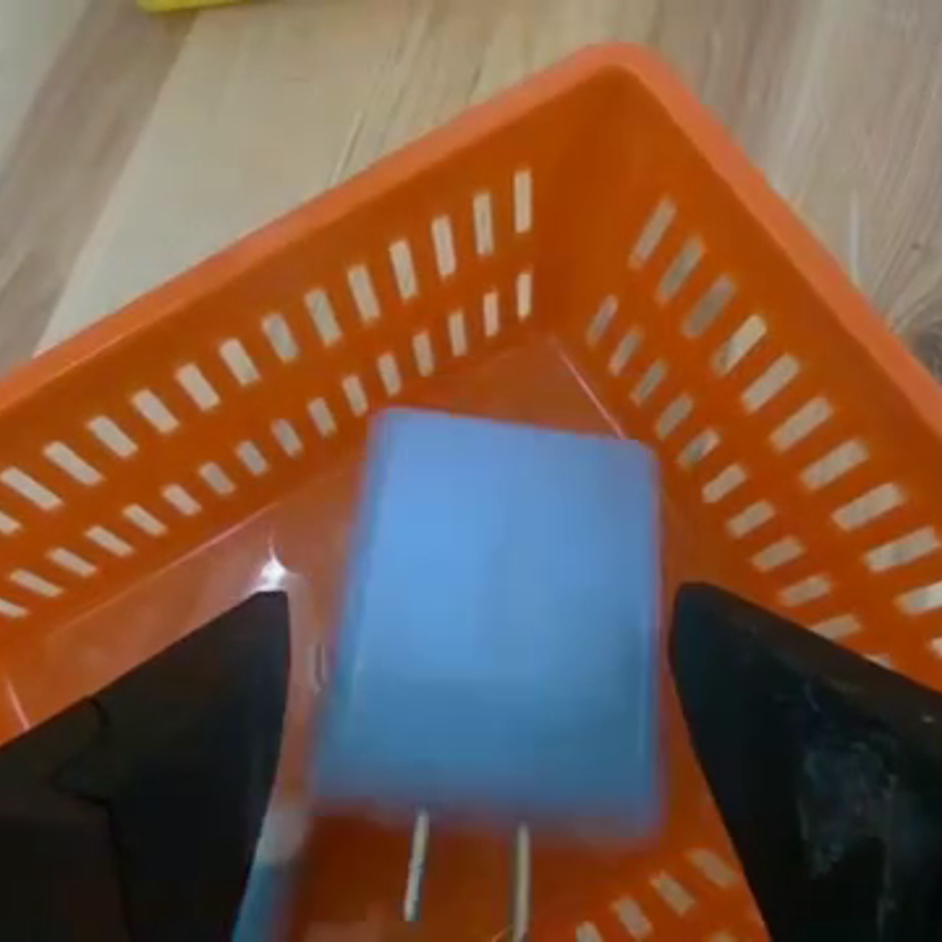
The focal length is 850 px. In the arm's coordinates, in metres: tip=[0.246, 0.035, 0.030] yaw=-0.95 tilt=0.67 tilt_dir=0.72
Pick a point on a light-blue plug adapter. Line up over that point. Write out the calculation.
Light-blue plug adapter: at (488, 629)
Where the gripper would land: (492, 637)
Gap right in the picture ≈ 0.000 m
Gap up in the picture ≈ 0.001 m
Picture right, in the arm's axes = (cos(yaw), sin(yaw)) = (cos(-0.95), sin(-0.95)) = (0.582, -0.813)
Picture up, in the arm's axes = (-sin(yaw), cos(yaw)) = (0.813, 0.582)
Move = gap right × picture right + gap up × picture up = 0.000 × (0.582, -0.813) + 0.001 × (0.813, 0.582) = (0.001, 0.001) m
Goal = tip + move = (0.246, 0.035) + (0.001, 0.001) = (0.247, 0.036) m
Distance to move = √(0.001² + 0.001²) = 0.001 m
Lined up before moving (within 0.02 m)? 0.001 < 0.02, so yes
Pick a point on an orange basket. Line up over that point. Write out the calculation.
Orange basket: at (43, 563)
Where the gripper would land: (492, 637)
Gap right in the picture ≈ -0.072 m
Gap up in the picture ≈ 0.015 m
Picture right, in the arm's axes = (cos(yaw), sin(yaw)) = (cos(-0.95), sin(-0.95)) = (0.582, -0.813)
Picture up, in the arm's axes = (-sin(yaw), cos(yaw)) = (0.813, 0.582)
Move = gap right × picture right + gap up × picture up = -0.072 × (0.582, -0.813) + 0.015 × (0.813, 0.582) = (-0.030, 0.067) m
Goal = tip + move = (0.246, 0.035) + (-0.030, 0.067) = (0.216, 0.102) m
Distance to move = √((-0.030)² + 0.067²) = 0.073 m
Lined up before moving (within 0.02 m)? 0.073 ≥ 0.02, so no
